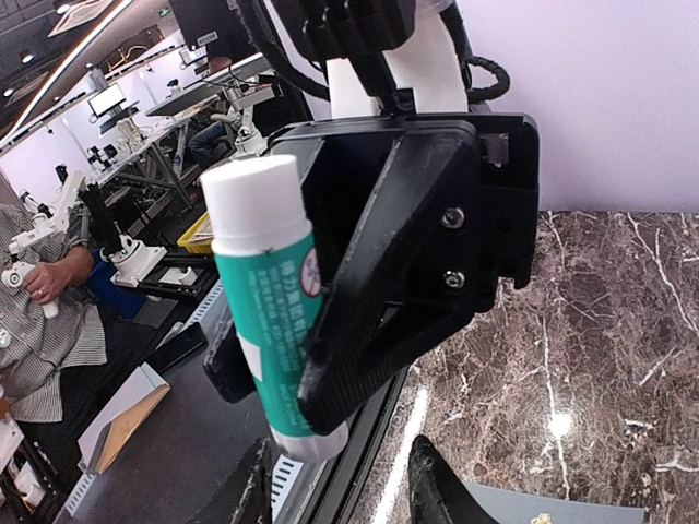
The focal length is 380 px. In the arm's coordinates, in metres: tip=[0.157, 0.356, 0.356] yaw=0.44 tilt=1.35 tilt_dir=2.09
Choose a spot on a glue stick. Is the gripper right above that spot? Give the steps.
Glue stick: at (268, 295)
Spot straight below the gripper: (340, 452)
Gap right in the picture ≈ 0.004 m
Gap up in the picture ≈ 0.007 m
Picture right, in the arm's axes = (cos(yaw), sin(yaw)) = (cos(0.44), sin(0.44)) = (0.905, 0.426)
Picture up, in the arm's axes = (-sin(yaw), cos(yaw)) = (-0.426, 0.905)
Move = gap right · picture right + gap up · picture up = 0.004 · (0.905, 0.426) + 0.007 · (-0.426, 0.905) = (0.001, 0.008) m
Goal = tip + move = (0.157, 0.356) + (0.001, 0.008) = (0.158, 0.364) m
Length of the move = √(0.001² + 0.008²) = 0.008 m
Lined up (within 0.02 m)? 0.008 < 0.02, so yes
